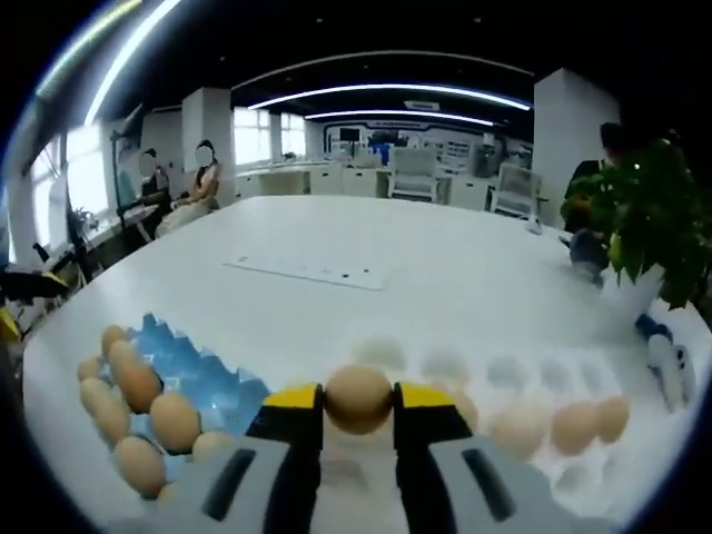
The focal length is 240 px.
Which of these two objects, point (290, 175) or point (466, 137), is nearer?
point (290, 175)

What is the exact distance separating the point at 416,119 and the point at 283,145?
3900 mm

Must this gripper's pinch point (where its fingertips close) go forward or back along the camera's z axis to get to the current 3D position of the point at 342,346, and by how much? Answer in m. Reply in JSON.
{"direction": "forward", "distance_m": 0.096}

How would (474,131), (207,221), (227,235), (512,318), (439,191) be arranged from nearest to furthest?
(512,318)
(227,235)
(207,221)
(439,191)
(474,131)

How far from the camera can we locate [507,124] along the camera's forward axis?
4396 millimetres

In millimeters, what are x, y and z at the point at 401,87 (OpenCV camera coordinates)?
(867, -3905, 3628)

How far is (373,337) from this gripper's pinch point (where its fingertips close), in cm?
10.6

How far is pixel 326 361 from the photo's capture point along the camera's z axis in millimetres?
206

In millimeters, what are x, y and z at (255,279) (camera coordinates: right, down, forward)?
(-159, 7, 334)

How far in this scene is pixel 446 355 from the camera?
0.207 meters

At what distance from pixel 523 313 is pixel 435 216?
0.460 metres

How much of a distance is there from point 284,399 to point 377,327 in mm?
172

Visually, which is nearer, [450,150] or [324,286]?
[324,286]

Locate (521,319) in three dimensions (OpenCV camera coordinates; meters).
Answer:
(0.210, 0.057, 0.246)

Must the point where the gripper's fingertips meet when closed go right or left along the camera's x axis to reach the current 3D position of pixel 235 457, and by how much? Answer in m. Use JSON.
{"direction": "left", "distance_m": 0.048}

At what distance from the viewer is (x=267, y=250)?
1.405 feet

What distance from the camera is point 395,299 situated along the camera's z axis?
0.292 metres

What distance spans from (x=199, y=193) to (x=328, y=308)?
85.82 inches

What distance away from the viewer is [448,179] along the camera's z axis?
2141 mm

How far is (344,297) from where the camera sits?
0.296 metres

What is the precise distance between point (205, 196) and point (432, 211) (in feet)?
6.660

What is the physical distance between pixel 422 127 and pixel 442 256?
700.0 centimetres

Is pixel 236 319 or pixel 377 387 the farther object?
pixel 236 319

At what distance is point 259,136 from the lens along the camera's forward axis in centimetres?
484.3

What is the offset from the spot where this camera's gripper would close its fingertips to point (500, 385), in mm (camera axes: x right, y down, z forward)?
(116, 44, 39)

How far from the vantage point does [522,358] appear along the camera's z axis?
0.629 feet

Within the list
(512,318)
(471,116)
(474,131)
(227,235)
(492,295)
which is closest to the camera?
(512,318)
